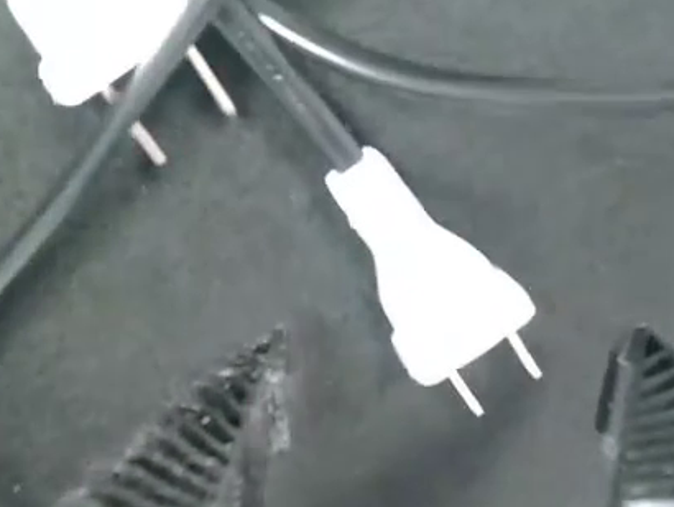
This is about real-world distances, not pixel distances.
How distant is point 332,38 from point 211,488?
7.1cm

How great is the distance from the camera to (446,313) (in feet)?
0.46

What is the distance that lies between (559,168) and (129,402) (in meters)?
0.09

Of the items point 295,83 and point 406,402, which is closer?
point 295,83

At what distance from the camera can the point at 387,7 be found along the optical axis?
12.2cm

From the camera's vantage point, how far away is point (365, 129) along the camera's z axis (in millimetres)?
129

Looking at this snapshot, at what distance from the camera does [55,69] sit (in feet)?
0.36

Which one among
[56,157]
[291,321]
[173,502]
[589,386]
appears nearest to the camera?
[173,502]

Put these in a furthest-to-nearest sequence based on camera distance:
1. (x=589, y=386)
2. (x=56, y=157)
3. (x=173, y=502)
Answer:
(x=589, y=386) > (x=56, y=157) > (x=173, y=502)

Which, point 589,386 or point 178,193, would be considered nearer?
point 178,193

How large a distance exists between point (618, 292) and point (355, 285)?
57 millimetres

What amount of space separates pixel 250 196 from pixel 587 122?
0.06 metres

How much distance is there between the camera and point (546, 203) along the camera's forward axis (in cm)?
14.3

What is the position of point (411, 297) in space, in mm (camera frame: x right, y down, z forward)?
(14, 8, 137)

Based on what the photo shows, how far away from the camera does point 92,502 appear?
0.09 m

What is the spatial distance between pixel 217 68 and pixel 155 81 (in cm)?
1.0

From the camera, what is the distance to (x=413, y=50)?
0.413 ft

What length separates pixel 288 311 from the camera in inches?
5.48

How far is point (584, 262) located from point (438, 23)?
58mm

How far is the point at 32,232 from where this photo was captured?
12.3cm

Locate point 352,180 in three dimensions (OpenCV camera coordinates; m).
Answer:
(0.003, -0.013, 0.131)

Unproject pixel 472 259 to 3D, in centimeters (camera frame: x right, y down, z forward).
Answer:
(2.5, 0.1, 13.9)
